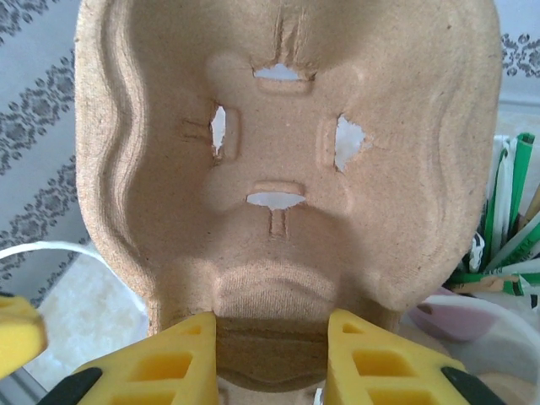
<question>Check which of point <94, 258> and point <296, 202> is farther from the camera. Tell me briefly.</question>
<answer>I'd go with point <94, 258>.</answer>
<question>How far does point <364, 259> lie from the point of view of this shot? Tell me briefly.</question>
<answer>I'd say 9.7 centimeters.</answer>
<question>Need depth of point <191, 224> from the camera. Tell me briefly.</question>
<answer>I'd estimate 10.3 centimeters.</answer>
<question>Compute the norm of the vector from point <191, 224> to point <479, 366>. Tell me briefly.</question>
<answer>Looks like 40.9 centimeters.</answer>
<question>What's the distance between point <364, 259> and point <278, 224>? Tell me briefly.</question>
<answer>I get 2.8 centimeters.</answer>
